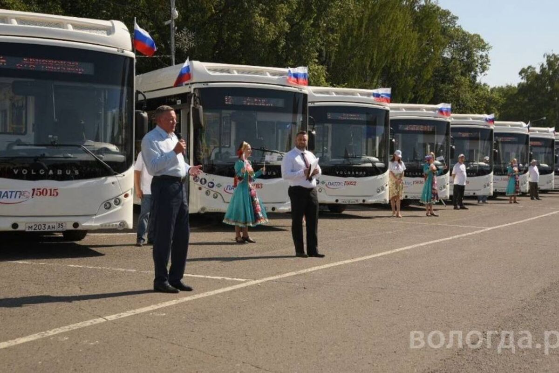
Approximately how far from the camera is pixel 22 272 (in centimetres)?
985

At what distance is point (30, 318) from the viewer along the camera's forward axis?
709 centimetres

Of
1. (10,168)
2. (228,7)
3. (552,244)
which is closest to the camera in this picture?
(10,168)

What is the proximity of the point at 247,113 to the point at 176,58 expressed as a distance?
19156 millimetres

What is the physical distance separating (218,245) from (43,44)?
176 inches

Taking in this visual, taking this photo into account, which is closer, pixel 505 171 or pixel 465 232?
pixel 465 232

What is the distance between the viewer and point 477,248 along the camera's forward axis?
13.5 meters

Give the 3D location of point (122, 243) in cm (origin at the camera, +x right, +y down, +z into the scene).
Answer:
(-275, 100, 1359)

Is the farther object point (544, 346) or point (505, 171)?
point (505, 171)

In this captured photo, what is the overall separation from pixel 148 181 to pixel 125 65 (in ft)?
7.02

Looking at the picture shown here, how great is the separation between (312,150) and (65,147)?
8.35 meters

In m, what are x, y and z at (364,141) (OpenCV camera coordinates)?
(2.29, -1.22, 20.91)

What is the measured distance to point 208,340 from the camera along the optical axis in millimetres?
6391

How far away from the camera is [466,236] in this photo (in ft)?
51.6

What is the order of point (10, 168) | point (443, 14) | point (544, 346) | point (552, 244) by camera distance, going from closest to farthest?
point (544, 346), point (10, 168), point (552, 244), point (443, 14)

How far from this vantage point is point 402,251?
12.9 meters

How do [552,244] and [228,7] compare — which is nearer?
[552,244]

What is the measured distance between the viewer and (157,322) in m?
6.98

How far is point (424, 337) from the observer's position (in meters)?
6.61

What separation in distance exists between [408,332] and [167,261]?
3.01m

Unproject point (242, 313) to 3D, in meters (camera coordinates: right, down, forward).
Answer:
(-0.35, 1.22, 7.46)

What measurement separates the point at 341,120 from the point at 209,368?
15.6 meters

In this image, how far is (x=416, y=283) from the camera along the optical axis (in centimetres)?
948
